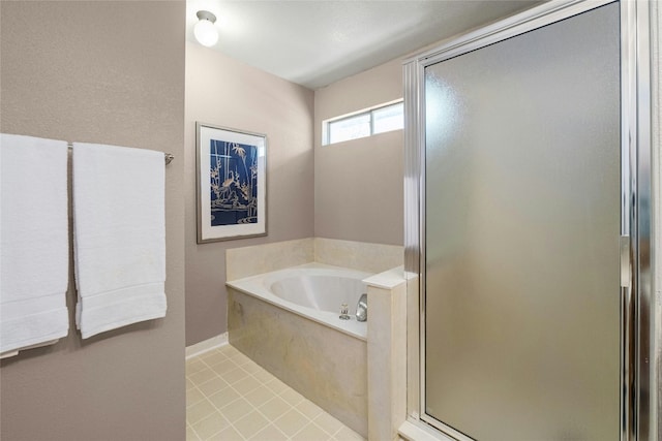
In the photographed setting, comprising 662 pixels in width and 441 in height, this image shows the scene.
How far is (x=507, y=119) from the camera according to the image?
46.6 inches

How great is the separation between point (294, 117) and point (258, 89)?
484 mm

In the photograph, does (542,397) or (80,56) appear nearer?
(80,56)

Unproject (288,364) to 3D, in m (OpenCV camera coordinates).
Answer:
(-0.31, 1.04, 1.99)

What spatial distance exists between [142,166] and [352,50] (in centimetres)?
214

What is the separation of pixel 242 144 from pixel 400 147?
1.51m

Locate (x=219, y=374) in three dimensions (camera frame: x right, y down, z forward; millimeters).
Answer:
(-857, 1188, 2123)

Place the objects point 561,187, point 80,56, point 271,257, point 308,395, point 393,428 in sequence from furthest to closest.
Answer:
1. point 271,257
2. point 308,395
3. point 393,428
4. point 561,187
5. point 80,56

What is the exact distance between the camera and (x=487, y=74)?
4.03 ft

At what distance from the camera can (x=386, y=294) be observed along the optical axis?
54.6 inches

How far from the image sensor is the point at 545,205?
1109 millimetres

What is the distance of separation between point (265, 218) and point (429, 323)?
6.38ft

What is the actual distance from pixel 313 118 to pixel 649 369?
3.22 m

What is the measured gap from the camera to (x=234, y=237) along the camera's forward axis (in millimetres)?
2631

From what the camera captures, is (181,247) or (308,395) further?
(308,395)

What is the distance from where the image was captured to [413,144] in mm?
1479

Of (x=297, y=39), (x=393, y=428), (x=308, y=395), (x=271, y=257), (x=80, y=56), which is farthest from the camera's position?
(x=271, y=257)

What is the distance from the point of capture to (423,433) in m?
1.42

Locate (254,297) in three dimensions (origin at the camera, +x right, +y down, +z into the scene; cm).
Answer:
(-63, 64, 229)

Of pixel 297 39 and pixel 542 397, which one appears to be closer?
pixel 542 397

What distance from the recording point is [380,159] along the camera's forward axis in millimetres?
2752

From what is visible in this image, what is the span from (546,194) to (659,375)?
27.2 inches

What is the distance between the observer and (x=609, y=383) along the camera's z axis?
1010mm
